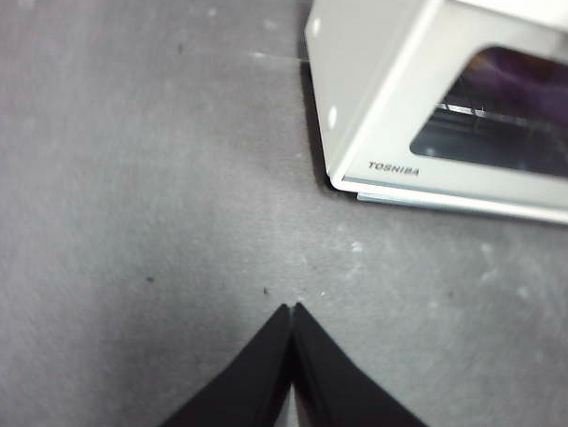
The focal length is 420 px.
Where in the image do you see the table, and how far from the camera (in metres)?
[128,175], 0.311 metres

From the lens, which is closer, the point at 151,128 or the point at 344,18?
the point at 344,18

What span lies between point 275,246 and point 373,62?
0.461 ft

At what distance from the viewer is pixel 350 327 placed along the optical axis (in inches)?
11.23

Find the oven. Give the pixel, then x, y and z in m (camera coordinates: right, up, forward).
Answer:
(379, 81), at (0.057, 0.079, 0.254)

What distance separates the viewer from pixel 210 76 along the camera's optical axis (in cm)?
40.4

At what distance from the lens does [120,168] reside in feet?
1.025

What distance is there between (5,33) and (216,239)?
0.875 ft

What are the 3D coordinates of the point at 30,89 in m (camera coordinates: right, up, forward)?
(-0.198, 0.097, 0.336)

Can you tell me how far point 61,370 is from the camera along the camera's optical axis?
22.5cm

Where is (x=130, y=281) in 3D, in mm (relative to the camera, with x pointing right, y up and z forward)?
(-94, -42, 263)

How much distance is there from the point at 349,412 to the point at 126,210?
255 millimetres

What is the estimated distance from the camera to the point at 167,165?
0.326 m

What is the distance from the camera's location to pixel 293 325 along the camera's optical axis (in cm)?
10.6

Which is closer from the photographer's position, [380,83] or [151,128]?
[380,83]

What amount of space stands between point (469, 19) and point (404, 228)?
17.8cm

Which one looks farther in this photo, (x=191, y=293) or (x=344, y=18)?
(x=344, y=18)

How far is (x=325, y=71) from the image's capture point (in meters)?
0.355

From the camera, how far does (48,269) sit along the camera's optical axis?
0.255 m
